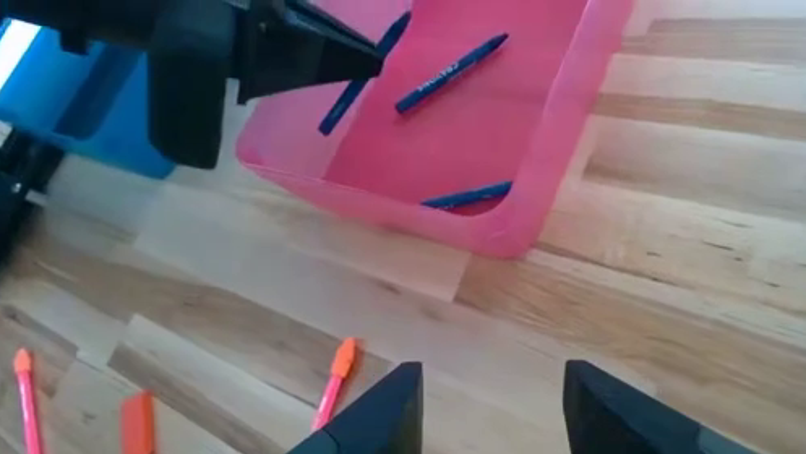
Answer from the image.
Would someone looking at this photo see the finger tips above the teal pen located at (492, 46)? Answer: no
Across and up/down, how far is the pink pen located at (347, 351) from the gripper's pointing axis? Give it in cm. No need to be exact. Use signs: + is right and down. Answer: -7, 9
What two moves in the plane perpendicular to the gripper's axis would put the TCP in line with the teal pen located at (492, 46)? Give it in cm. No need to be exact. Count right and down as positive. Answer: 2, -9
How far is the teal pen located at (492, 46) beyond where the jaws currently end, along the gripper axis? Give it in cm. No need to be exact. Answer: 29
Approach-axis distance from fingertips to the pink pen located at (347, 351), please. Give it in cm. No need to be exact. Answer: 19
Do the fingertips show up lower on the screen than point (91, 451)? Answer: no
